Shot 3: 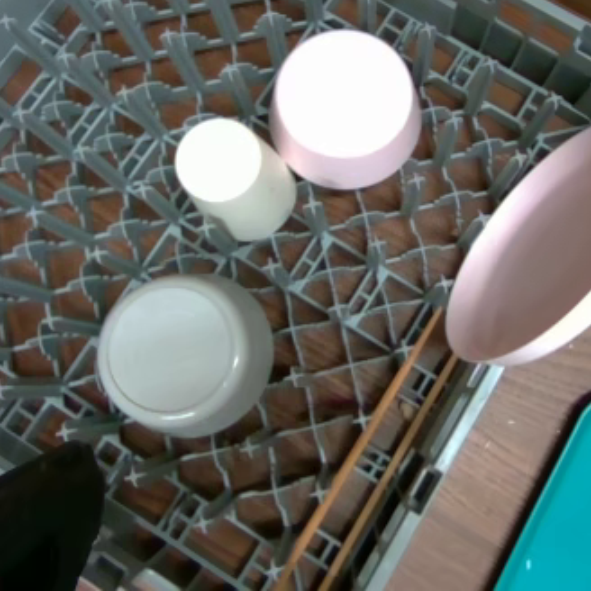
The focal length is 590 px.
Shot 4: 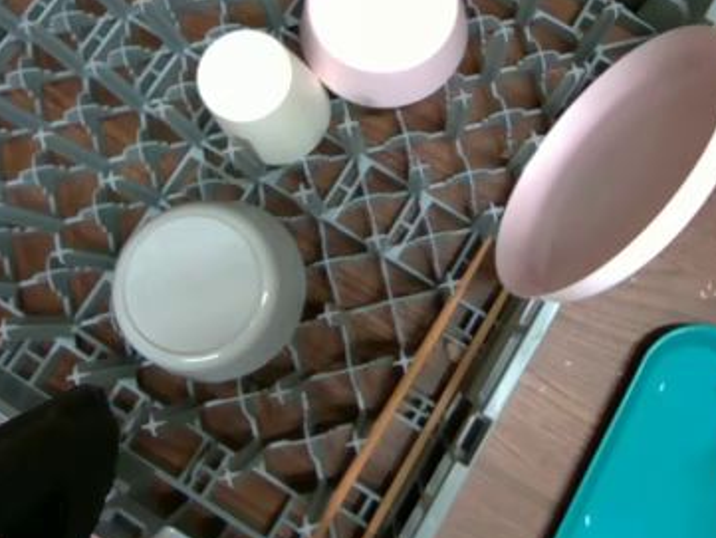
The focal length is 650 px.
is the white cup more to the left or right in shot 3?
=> Left.
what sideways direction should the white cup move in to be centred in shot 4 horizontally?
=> Right.
